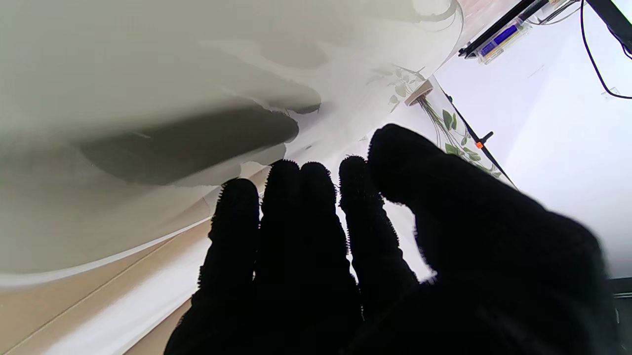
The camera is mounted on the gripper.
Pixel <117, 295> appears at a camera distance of 13.6 inches.
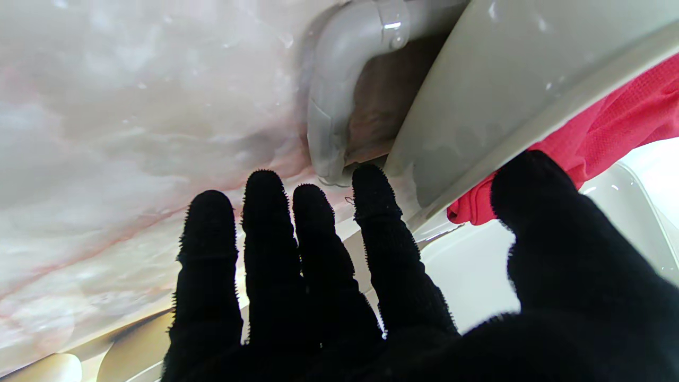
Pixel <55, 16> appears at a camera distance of 2.6 inches.
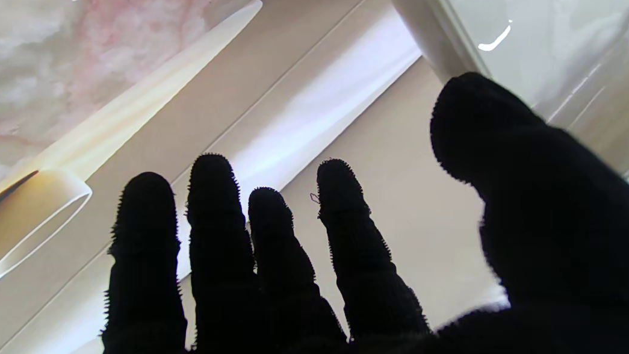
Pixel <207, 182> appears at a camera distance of 4.3 inches.
